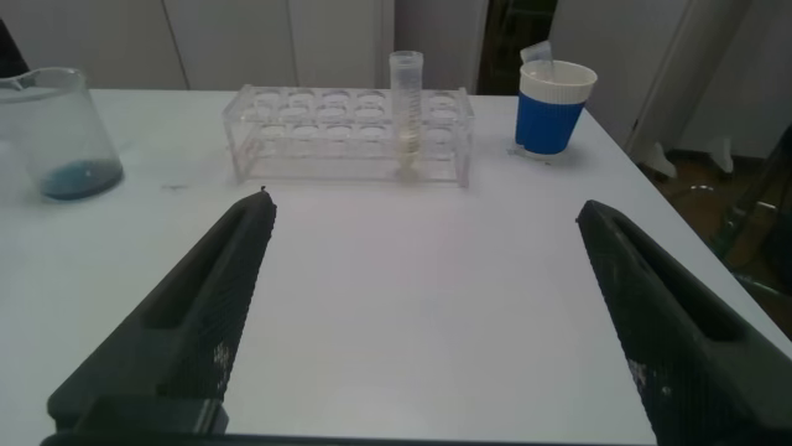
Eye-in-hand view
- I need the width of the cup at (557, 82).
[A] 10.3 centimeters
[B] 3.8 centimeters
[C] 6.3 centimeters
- C
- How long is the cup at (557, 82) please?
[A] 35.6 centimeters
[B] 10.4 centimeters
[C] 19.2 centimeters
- B
